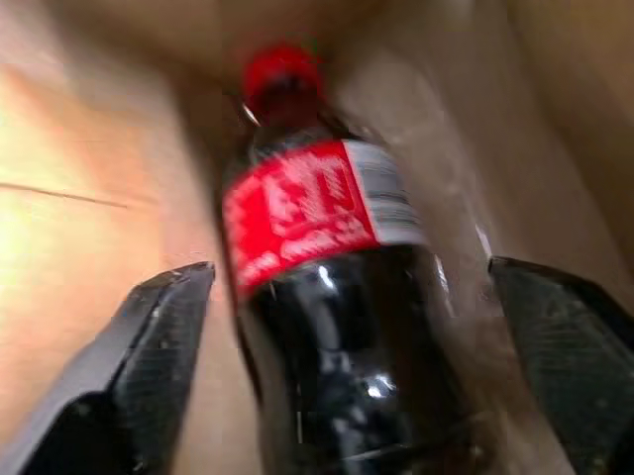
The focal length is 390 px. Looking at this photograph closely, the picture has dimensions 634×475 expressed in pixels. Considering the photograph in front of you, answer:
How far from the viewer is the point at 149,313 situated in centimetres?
7.2

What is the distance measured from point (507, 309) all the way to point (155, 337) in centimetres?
8.0

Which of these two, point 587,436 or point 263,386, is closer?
point 587,436

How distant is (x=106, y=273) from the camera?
94 millimetres

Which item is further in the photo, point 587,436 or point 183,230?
point 183,230

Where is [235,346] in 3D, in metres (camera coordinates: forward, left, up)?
(0.116, 0.023, -0.032)

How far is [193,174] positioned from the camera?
138 mm

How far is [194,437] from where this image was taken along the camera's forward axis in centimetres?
9.4

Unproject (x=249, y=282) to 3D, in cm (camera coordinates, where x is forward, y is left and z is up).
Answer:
(10.6, 1.7, -1.2)

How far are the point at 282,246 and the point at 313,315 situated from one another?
0.069 feet

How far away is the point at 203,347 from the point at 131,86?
0.324 feet

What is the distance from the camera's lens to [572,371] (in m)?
0.074

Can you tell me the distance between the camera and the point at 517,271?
0.092m

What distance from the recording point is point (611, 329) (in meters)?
0.066

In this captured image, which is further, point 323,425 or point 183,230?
point 183,230

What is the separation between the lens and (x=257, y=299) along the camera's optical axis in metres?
0.100

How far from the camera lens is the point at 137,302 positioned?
0.076 meters

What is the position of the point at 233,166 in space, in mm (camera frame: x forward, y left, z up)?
(115, 23, 21)

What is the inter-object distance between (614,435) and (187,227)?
11.3 centimetres

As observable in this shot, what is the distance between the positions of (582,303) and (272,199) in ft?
0.248
